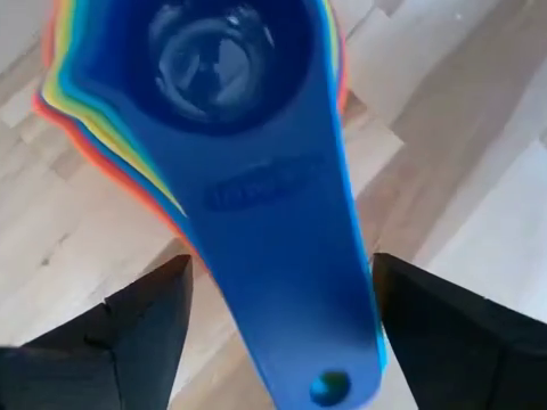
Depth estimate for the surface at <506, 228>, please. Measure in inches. Around 6.8 inches.
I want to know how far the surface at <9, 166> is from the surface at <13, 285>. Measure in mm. Straight line: 47 millimeters.
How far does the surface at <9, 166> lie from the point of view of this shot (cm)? Estimated at 14.1 centimeters.
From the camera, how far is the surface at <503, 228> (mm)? Somewhere near 172 millimeters.
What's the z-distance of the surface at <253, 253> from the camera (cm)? 9.5 centimeters, roughly.
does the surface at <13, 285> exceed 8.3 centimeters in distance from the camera Yes
